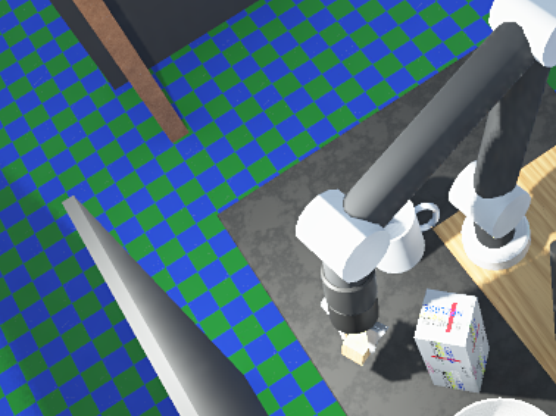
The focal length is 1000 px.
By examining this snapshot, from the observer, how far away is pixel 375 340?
1392mm

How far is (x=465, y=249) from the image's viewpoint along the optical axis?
153.9 cm

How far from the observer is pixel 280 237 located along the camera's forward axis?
166.8cm

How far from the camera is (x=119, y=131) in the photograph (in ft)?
8.711

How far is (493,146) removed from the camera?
52.58 inches

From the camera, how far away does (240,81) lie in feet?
8.623

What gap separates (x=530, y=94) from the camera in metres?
1.259

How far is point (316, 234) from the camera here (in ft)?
4.017
